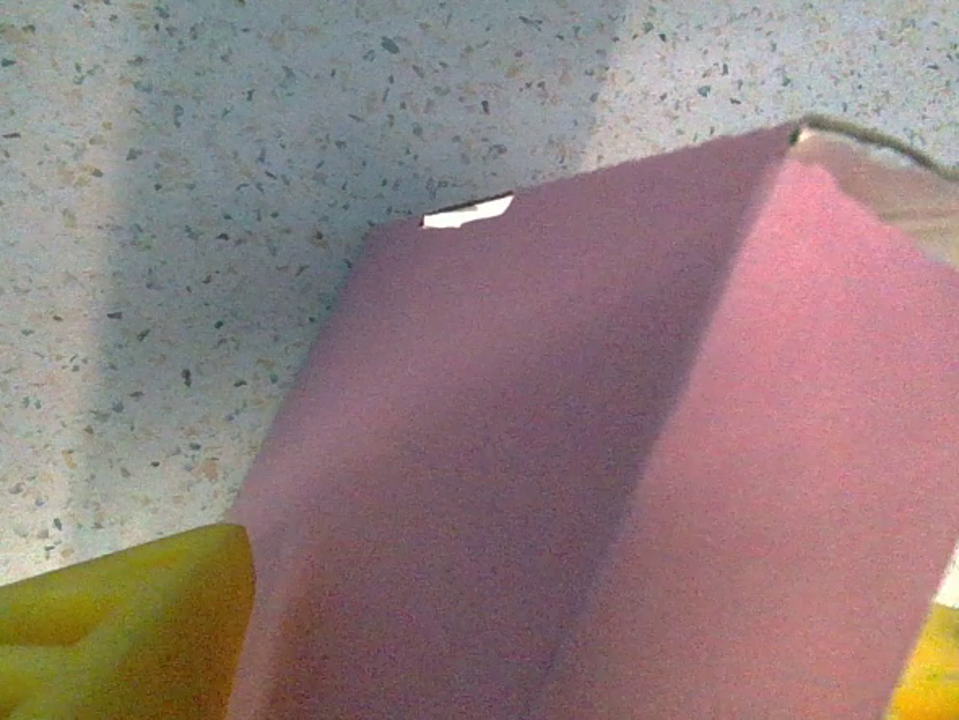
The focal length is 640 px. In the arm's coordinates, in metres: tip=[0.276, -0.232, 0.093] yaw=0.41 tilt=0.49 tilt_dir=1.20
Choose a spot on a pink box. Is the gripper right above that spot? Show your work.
Pink box: pixel (602, 460)
Spot straight below the gripper: (341, 419)
Error right in the picture ≈ -0.004 m
Error up in the picture ≈ 0.030 m (measured in the arm's xy plane; from this camera angle, the point appears below the landing spot)
Picture right, in the arm's axes = (cos(yaw), sin(yaw)) = (cos(0.41), sin(0.41)) = (0.917, 0.399)
Picture up, in the arm's axes = (-sin(yaw), cos(yaw)) = (-0.399, 0.917)
Move = error right × picture right + error up × picture up = -0.004 × (0.917, 0.399) + 0.030 × (-0.399, 0.917) = (-0.016, 0.026) m
New position = tip + move = (0.276, -0.232) + (-0.016, 0.026) = (0.260, -0.206) m
Length of the move = √((-0.016)² + 0.026²) = 0.031 m
Lined up (within 0.02 m)? 0.031 ≥ 0.02, so no
